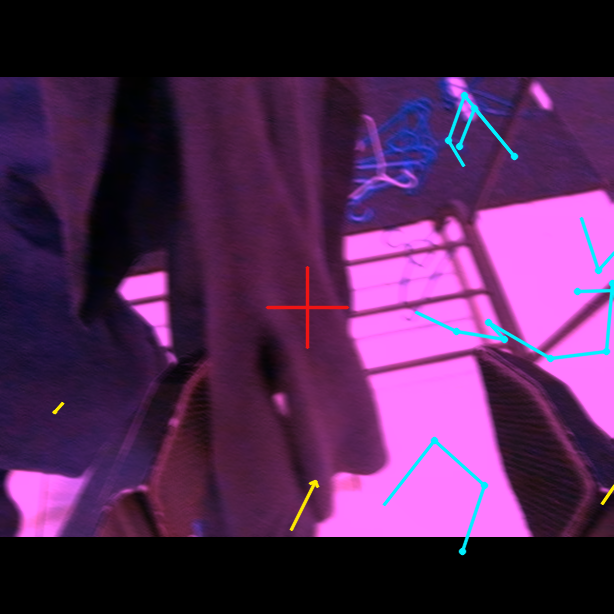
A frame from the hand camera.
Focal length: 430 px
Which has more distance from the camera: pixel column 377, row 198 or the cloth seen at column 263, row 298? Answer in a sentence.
I'd go with pixel column 377, row 198.

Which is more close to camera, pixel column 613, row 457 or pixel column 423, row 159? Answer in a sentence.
That's pixel column 613, row 457.

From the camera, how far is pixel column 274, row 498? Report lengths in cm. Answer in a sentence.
It's roughly 10.4 cm from the lens.

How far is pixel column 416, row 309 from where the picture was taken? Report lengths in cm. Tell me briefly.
89.1 cm.

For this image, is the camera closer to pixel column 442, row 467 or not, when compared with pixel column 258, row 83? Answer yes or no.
No

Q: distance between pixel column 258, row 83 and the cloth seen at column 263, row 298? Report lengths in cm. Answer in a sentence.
The distance is about 4.3 cm.

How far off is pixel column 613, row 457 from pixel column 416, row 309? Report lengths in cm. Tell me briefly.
Looks like 84.3 cm.

